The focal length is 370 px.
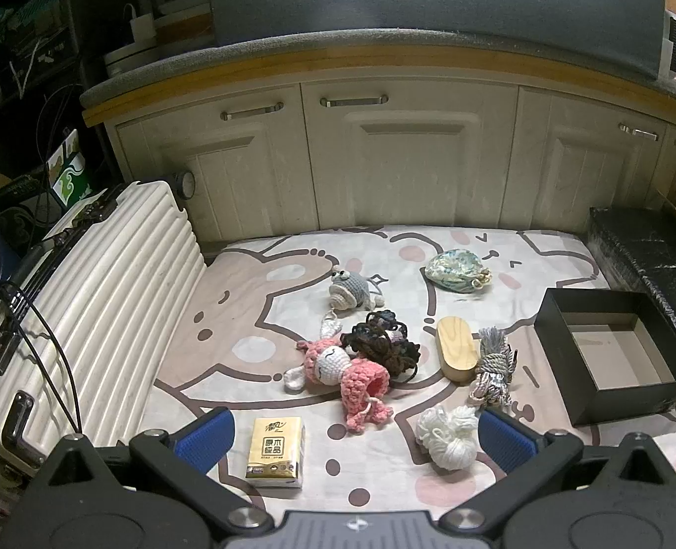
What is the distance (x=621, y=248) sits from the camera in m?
0.512

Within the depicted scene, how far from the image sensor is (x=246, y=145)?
23.79 inches

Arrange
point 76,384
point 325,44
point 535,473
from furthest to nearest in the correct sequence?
point 325,44 > point 76,384 > point 535,473

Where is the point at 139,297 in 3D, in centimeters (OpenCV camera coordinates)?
(-27.9, 2.4, 47.0)

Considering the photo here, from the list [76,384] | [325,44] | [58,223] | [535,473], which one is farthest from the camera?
[58,223]

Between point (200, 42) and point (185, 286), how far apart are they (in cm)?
47.0

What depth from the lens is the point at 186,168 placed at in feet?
2.054

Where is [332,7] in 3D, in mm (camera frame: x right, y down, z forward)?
(-15, -383, 429)

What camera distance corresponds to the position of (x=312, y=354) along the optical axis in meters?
0.420

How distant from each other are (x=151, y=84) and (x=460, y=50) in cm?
47.5

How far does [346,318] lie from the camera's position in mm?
525

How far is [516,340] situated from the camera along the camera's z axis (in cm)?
46.0

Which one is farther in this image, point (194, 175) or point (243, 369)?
point (194, 175)

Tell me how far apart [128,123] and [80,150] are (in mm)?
125

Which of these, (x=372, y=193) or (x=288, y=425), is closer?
(x=288, y=425)

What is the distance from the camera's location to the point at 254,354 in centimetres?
48.9

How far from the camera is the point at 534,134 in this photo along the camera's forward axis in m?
0.557

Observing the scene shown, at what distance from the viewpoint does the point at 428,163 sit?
2.025 ft

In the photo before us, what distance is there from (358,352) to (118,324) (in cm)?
31.0

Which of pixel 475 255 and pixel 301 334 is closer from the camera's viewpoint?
pixel 301 334

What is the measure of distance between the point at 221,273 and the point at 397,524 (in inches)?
25.13

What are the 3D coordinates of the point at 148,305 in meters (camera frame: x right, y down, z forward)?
(-0.277, 0.037, 0.492)

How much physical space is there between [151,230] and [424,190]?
1.519 feet
